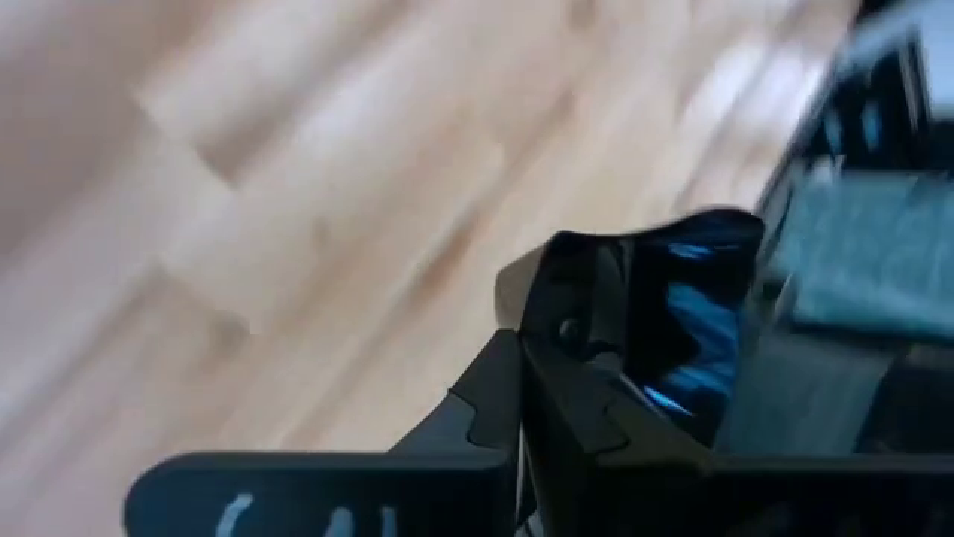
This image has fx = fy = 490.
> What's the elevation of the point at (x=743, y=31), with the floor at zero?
Its height is 0.0 cm.
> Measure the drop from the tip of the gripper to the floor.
The tips are 13.3 cm up.
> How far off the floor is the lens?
It's 21.4 cm up.
